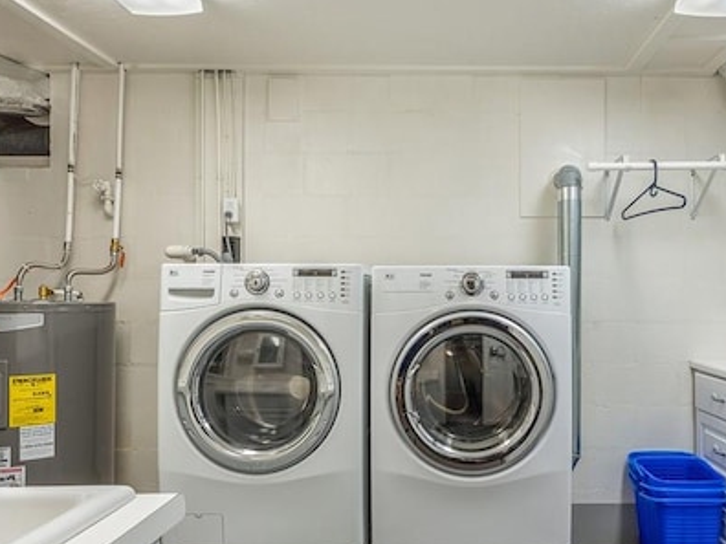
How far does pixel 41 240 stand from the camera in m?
3.10

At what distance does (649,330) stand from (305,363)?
5.67ft

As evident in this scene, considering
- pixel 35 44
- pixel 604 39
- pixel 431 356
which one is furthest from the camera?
pixel 35 44

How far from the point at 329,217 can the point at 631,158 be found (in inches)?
60.3

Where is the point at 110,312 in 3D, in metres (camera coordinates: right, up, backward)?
(-1.11, -0.19, -2.79)

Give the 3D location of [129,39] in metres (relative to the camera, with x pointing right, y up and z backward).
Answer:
(-0.99, 1.00, -2.77)

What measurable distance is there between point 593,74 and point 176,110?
206 cm

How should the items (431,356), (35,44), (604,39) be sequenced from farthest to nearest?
(35,44) > (604,39) > (431,356)

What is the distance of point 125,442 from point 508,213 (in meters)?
2.19

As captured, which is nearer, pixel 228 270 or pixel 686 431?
pixel 228 270

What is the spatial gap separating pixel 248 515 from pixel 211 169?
5.56 feet

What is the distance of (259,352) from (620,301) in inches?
69.1

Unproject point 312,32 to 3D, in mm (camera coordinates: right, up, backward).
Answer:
(-196, 1007, -2584)

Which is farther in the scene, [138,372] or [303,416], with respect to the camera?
[138,372]

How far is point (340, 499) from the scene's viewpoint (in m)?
2.01

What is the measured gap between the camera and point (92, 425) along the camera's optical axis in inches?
104

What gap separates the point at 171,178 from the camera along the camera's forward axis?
10.1 feet

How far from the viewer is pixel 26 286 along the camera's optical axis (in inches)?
121

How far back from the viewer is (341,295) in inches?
81.7

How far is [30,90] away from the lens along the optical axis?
2991 millimetres

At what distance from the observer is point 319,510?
2.01m

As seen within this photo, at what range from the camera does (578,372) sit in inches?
104

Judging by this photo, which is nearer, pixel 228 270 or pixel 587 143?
pixel 228 270
